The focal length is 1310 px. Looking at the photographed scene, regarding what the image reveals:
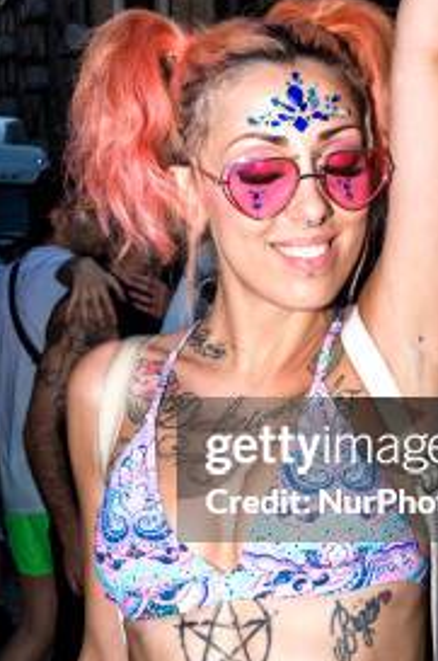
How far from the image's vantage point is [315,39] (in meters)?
2.00

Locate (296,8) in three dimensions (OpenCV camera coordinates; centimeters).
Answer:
(12, -52, 207)

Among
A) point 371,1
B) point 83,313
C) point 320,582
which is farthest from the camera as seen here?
point 83,313

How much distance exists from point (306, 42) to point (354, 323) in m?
0.45

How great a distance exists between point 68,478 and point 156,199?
5.82 ft

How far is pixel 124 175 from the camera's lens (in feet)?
7.18

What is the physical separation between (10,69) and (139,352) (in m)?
61.7

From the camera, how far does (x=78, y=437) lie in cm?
204

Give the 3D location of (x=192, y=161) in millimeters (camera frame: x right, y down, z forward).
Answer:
(-43, -271, 2094)

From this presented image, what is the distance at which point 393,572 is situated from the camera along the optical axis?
5.96 ft

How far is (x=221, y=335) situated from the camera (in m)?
2.13

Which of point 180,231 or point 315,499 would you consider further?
point 180,231

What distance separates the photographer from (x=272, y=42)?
199cm

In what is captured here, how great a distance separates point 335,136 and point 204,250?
0.44 m

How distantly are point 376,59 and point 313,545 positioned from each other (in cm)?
76

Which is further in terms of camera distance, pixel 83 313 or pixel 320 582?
pixel 83 313

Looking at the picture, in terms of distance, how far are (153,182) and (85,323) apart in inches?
61.5

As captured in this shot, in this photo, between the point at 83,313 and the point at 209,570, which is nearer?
the point at 209,570

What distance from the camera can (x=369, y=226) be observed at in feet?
6.63

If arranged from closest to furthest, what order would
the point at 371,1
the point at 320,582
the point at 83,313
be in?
the point at 320,582
the point at 371,1
the point at 83,313

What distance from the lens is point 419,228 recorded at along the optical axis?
1.76 metres

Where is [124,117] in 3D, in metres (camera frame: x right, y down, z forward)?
(-0.16, -0.35, 2.16)

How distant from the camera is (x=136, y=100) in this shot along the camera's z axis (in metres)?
2.14
